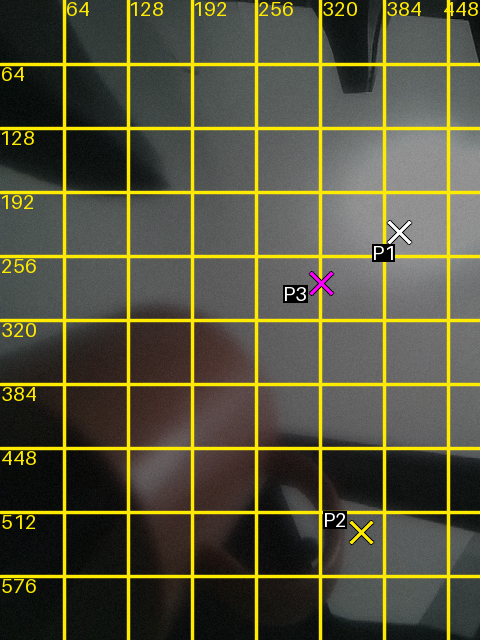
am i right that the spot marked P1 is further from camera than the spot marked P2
Yes.
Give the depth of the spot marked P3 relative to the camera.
About 51.8 centimetres.
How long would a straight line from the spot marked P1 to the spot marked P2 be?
About 35.8 centimetres.
